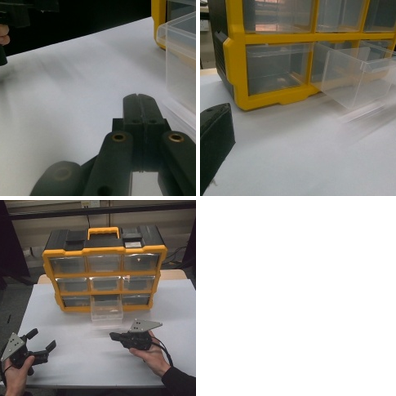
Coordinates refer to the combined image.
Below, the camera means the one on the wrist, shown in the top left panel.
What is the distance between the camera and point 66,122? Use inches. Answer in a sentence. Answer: In this image, the depth of point 66,122 is roughly 9.1 inches.
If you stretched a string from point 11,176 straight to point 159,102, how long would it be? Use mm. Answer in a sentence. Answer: The 3D distance between point 11,176 and point 159,102 comes to 184 millimeters.
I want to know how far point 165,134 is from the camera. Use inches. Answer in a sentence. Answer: Point 165,134 is at a depth of 2.7 inches.
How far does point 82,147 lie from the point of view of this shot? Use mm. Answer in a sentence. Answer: The range from the camera to point 82,147 is 197 millimeters.
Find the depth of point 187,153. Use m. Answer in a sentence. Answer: The camera is separated from point 187,153 by 0.057 meters.
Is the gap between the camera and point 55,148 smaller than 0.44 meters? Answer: Yes
